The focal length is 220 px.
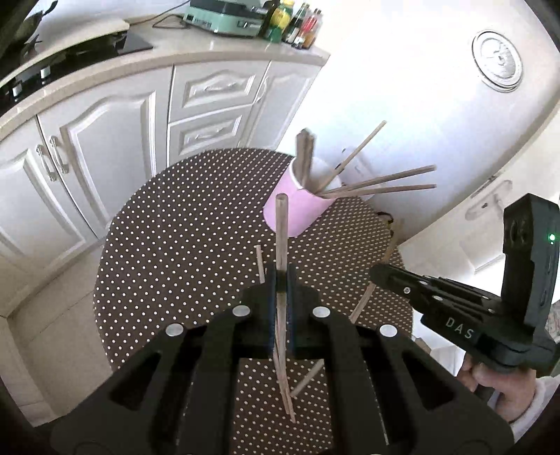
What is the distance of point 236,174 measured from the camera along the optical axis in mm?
373

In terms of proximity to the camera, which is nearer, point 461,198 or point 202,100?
point 202,100

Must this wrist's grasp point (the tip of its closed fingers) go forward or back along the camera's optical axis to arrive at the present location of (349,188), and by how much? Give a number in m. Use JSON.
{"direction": "forward", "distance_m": 0.137}

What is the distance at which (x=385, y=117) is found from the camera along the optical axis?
34.82 inches

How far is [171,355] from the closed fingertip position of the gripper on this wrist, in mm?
87

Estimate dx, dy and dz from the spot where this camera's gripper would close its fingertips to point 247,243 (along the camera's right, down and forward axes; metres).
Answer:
(-0.049, 0.005, 0.182)

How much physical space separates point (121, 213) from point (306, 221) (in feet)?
0.903

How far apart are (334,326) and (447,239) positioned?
2.990 ft

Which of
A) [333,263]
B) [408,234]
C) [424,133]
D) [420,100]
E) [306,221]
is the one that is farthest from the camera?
[408,234]

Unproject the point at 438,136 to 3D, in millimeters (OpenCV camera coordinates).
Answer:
(728, -369, 755)

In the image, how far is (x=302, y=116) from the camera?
118.6 centimetres

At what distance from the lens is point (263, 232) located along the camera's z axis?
33.3 cm

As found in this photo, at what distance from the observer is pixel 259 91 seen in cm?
80.9

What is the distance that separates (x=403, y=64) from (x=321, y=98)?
500mm

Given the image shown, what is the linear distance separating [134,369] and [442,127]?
3.705 ft

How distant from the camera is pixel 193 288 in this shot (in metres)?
0.248

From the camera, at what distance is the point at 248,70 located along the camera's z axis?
2.155 feet

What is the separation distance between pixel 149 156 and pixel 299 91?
81.9cm

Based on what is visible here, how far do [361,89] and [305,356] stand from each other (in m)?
1.130

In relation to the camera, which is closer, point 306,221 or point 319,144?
point 306,221

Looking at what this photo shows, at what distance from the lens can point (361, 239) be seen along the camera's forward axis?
41.2 cm

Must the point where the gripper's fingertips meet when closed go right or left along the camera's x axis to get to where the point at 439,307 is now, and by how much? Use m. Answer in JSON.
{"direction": "right", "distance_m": 0.093}

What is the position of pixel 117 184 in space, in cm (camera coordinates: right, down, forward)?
(-58.2, -11.3, 60.1)

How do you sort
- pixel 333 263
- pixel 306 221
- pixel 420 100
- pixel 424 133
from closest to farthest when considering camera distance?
pixel 306 221, pixel 333 263, pixel 420 100, pixel 424 133

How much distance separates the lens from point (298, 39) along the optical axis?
0.783m

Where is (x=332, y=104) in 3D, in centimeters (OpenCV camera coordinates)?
(27.6, -59.7, 102.7)

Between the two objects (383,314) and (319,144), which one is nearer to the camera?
(383,314)
